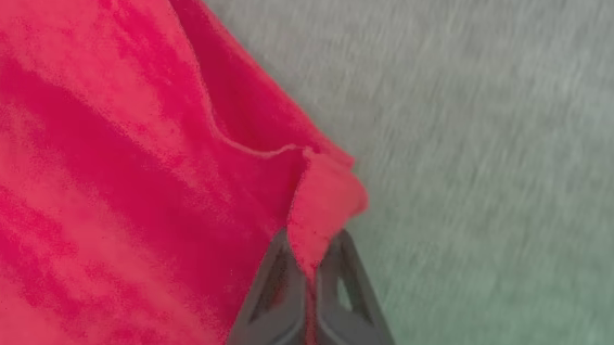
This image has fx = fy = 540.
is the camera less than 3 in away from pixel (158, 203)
No.
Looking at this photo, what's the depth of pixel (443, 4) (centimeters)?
12 cm.
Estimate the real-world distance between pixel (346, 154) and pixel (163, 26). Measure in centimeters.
5 cm.
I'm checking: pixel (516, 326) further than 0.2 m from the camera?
No.
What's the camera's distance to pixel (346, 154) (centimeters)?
12 cm.
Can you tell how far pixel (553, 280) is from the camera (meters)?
0.11 m.
